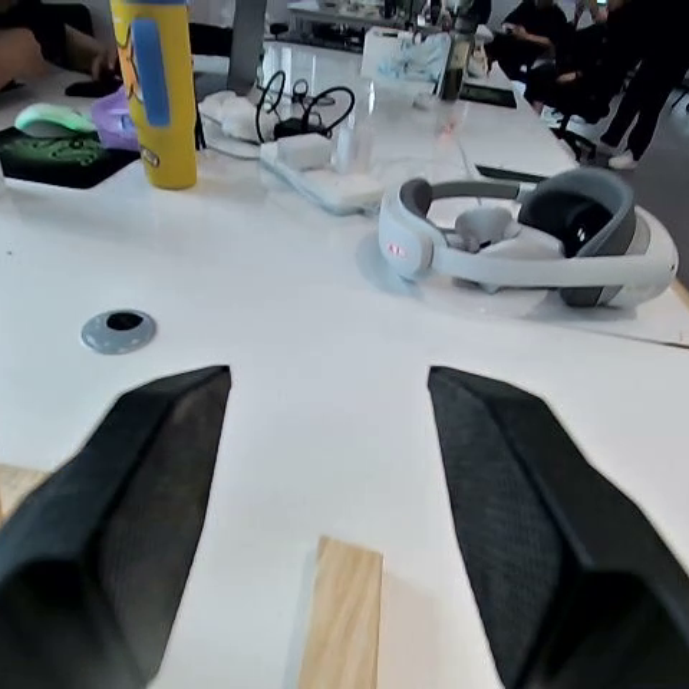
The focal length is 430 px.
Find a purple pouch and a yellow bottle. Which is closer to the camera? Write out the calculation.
Purple pouch: at (111, 114), depth ~ 64.9 cm
Yellow bottle: at (152, 27), depth ~ 46.9 cm
Depths: 46.9 < 64.9
Closer to the camera: yellow bottle
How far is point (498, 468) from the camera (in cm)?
6.7
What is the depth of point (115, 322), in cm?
37.1
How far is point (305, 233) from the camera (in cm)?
54.5
